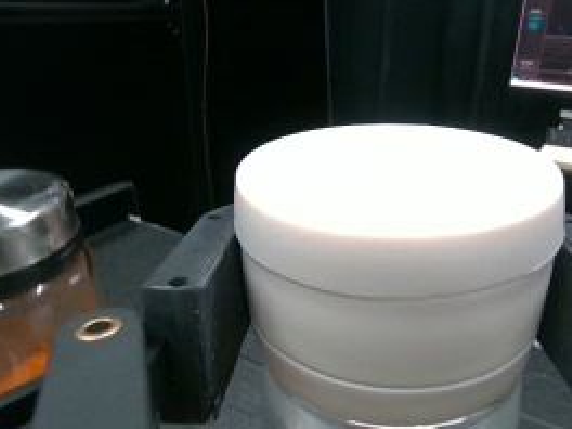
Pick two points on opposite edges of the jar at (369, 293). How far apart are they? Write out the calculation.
Physical size ≈ 4.8 cm
Opposite edges: (250, 293), (547, 293)
Apparent size = 547 - 250 = 297 px
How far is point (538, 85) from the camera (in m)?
1.60
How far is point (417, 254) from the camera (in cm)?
6.2
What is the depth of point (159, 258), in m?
0.32
